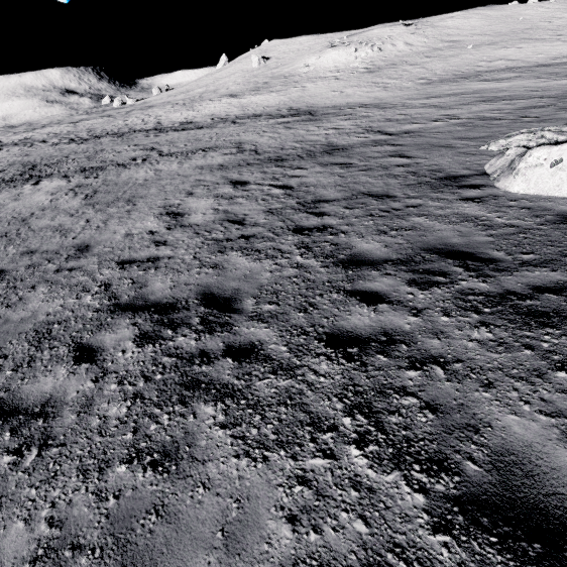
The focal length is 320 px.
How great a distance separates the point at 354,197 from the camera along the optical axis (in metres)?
9.04

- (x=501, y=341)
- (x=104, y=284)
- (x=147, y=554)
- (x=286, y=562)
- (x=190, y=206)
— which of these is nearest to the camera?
(x=286, y=562)

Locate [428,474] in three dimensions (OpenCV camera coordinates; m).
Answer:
(1.09, 1.43, 2.44)

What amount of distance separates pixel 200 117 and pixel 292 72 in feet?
76.5

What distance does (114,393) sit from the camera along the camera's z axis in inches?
155

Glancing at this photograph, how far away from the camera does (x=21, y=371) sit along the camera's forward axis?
4685 mm

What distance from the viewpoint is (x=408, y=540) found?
7.00 ft

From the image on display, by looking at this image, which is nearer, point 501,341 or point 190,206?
point 501,341

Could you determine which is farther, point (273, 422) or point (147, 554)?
point (273, 422)

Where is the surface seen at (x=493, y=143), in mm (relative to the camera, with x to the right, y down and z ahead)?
(7601, -5052, 11082)

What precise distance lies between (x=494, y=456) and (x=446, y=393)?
63 cm

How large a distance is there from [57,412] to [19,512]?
1123 millimetres

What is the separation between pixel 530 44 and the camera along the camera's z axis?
118ft

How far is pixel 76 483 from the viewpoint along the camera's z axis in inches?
118

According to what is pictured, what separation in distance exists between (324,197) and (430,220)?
3.53 m

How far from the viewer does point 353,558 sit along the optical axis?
6.95ft

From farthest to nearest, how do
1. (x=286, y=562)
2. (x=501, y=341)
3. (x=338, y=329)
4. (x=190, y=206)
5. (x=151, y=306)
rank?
(x=190, y=206) > (x=151, y=306) > (x=338, y=329) > (x=501, y=341) > (x=286, y=562)

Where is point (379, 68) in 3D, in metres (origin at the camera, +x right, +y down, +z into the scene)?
(12.91, -28.83, 41.31)

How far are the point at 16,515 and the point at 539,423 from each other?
437cm

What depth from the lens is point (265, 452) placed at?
288 cm

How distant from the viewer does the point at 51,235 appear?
1037cm

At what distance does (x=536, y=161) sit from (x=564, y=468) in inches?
285

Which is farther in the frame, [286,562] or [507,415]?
[507,415]
